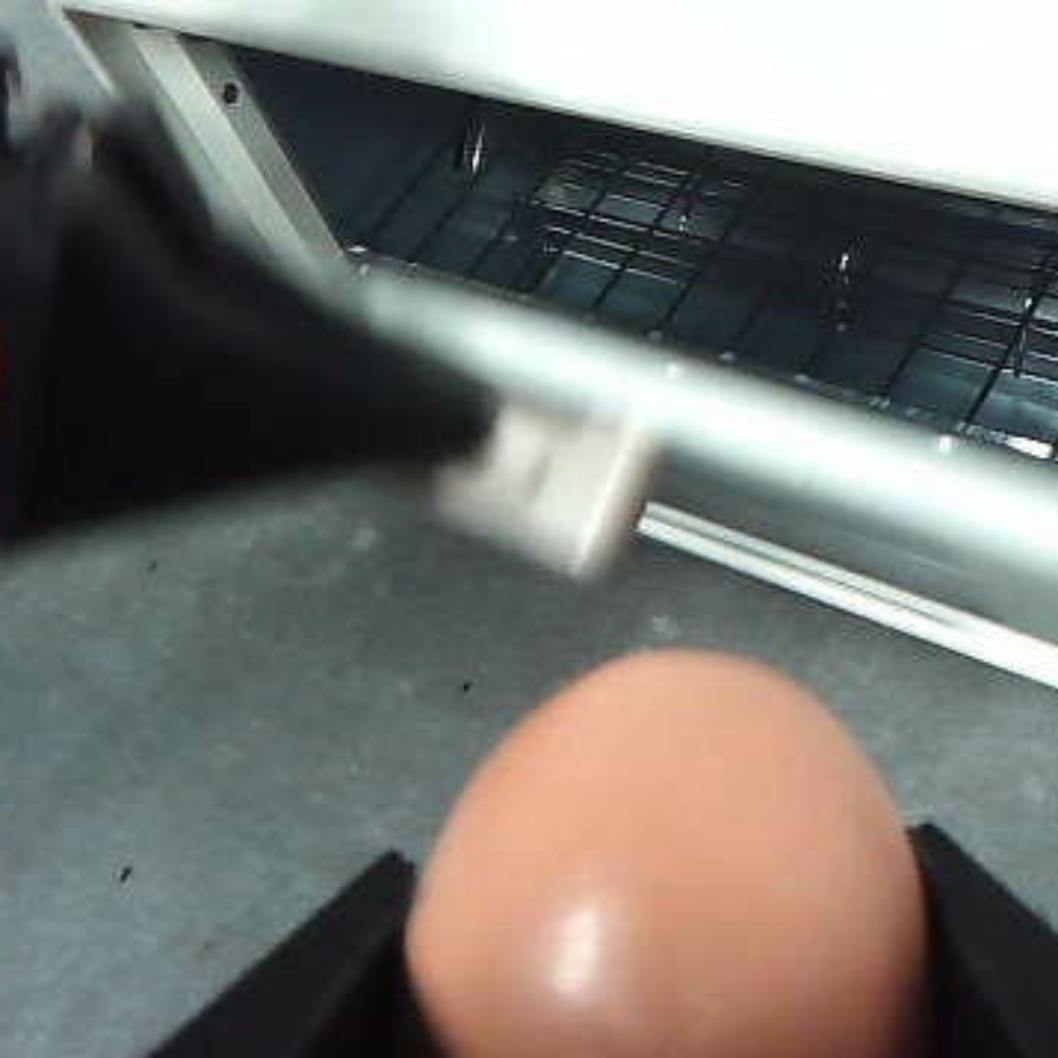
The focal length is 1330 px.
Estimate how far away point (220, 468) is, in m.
0.239
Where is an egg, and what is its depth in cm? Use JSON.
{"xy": [666, 1056], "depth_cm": 9.2}
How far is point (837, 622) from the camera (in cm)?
42.0
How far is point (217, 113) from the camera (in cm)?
37.2
